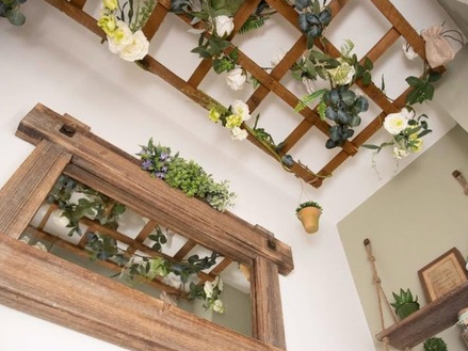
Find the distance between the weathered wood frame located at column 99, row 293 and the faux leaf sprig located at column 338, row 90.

0.86m.

